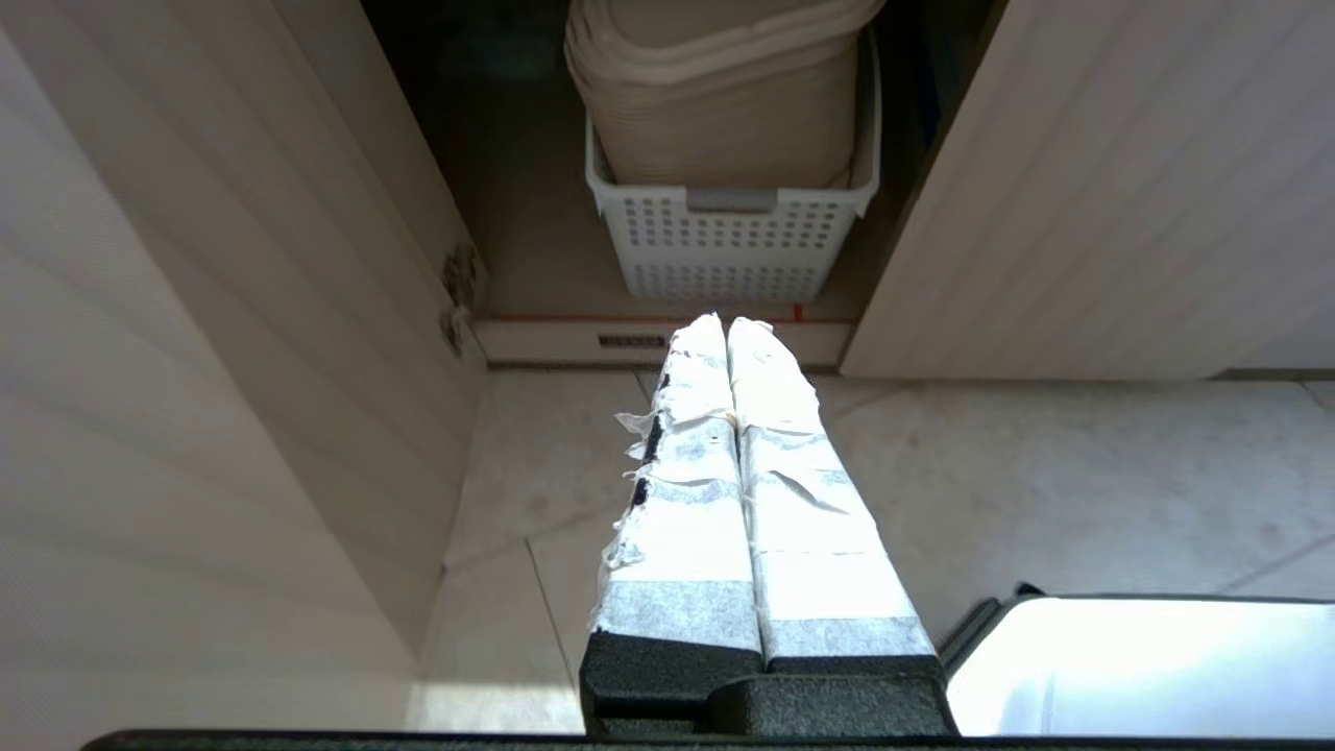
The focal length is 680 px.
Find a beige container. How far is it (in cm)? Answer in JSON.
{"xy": [715, 81], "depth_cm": 51.1}
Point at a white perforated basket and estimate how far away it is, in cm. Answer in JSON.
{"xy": [715, 243], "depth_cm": 65.6}
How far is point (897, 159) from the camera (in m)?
0.685
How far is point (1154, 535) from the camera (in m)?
0.713
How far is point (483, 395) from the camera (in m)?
0.805
